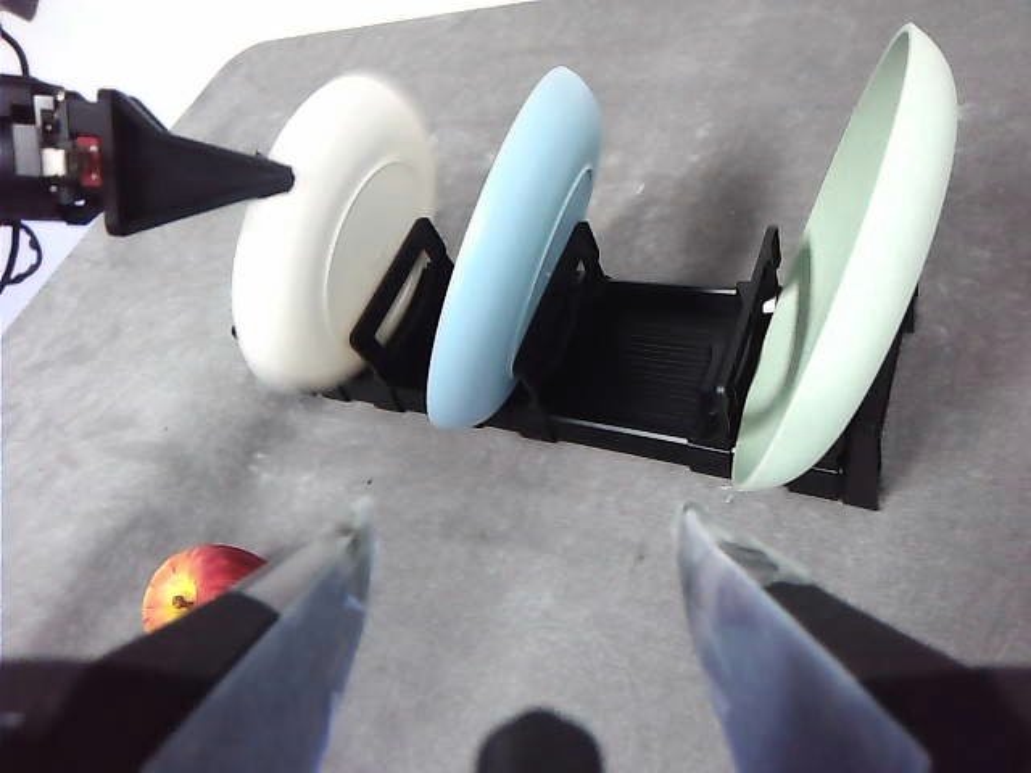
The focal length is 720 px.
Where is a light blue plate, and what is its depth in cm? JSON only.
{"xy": [535, 194], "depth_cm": 30.5}
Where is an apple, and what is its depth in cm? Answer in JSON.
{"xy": [198, 572], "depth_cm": 40.1}
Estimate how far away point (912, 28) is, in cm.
26.1
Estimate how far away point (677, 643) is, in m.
0.35
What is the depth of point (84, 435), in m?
0.62
